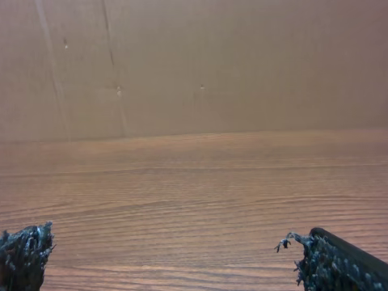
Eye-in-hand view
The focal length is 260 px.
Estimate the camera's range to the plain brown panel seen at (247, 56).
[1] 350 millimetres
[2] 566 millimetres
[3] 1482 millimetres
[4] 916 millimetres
2
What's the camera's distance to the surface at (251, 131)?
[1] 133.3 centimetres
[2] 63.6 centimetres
2
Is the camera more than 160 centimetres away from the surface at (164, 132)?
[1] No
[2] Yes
1
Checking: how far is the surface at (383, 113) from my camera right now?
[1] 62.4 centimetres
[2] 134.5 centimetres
1
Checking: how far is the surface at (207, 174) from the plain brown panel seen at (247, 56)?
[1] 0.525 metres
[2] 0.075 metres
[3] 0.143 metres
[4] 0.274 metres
4
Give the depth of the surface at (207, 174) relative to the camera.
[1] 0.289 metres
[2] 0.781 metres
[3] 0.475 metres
3
